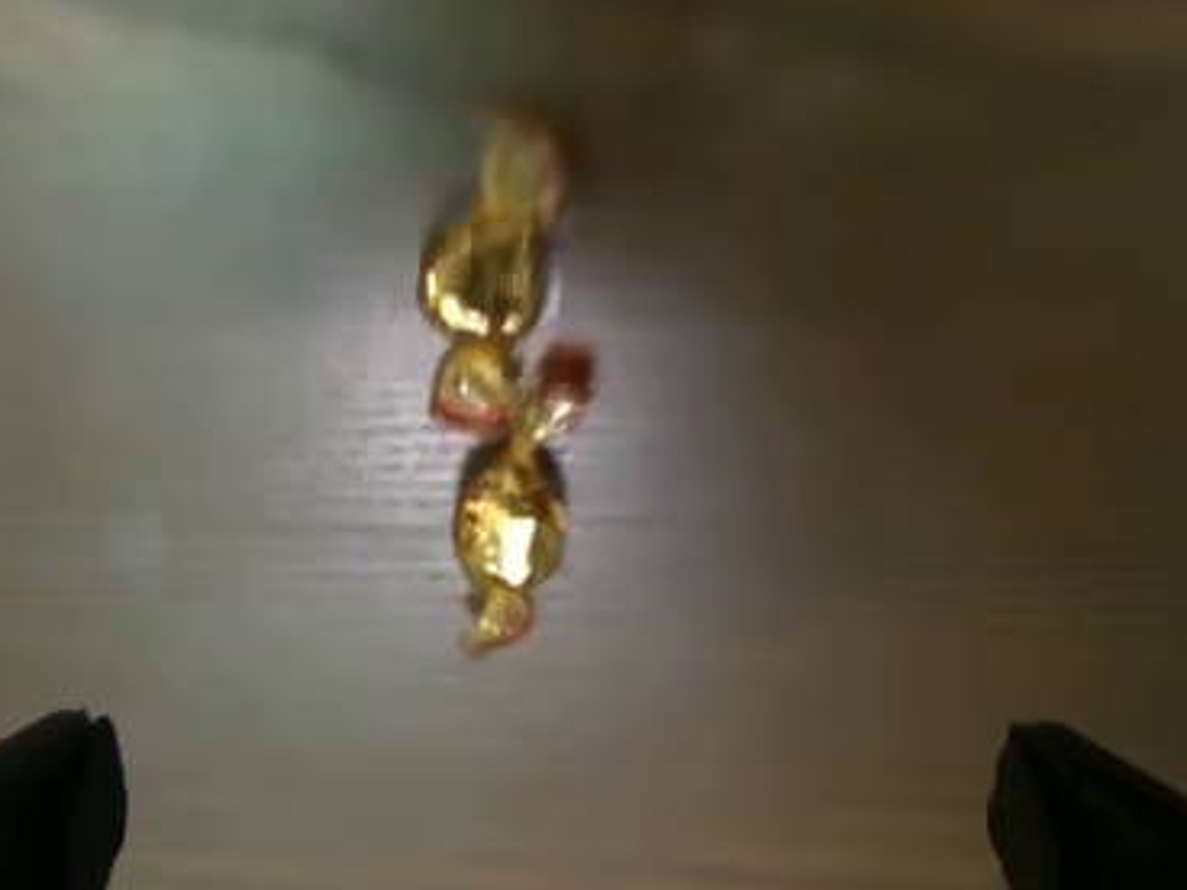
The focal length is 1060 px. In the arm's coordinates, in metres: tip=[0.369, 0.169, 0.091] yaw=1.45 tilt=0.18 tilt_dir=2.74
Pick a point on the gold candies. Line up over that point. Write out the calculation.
Gold candies: at (495, 424)
Spot straight below the gripper: (550, 387)
Offset right in the image ≈ -0.010 m
Offset up in the image ≈ -0.005 m
Image right, in the arm's axes = (cos(yaw), sin(yaw)) = (cos(1.45), sin(1.45)) = (0.121, 0.993)
Image up, in the arm's axes = (-sin(yaw), cos(yaw)) = (-0.993, 0.121)
Move = offset right * image right + offset up * image up = -0.010 * (0.121, 0.993) + (-0.005) * (-0.993, 0.121) = (0.004, -0.011) m
New position = tip + move = (0.369, 0.169) + (0.004, -0.011) = (0.373, 0.158) m
Length of the move = sqrt(0.004^2 + (-0.011)^2) = 0.012 m
Lined up before the move (within 0.02 m)? 0.012 < 0.02, so yes
